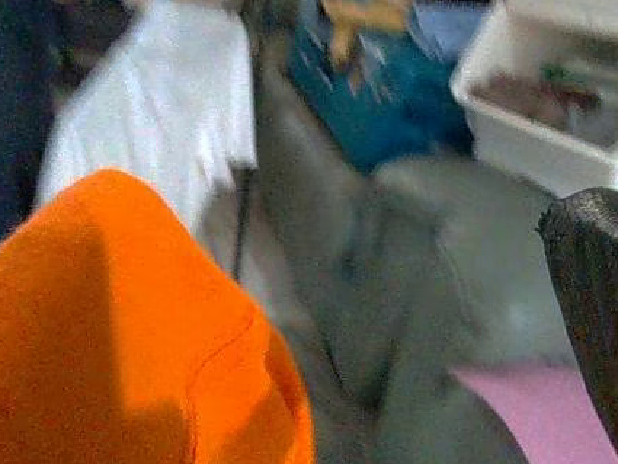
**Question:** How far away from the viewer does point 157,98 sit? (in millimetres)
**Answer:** It's about 732 mm away.

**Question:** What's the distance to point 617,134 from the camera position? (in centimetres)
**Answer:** Approximately 93.2 cm.

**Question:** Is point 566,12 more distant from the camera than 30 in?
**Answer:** yes

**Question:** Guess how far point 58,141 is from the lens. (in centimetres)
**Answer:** 65.4 cm.

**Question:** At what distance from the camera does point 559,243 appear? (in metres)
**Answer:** That's 0.093 m.

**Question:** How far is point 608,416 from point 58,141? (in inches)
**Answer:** Roughly 26.3 in.

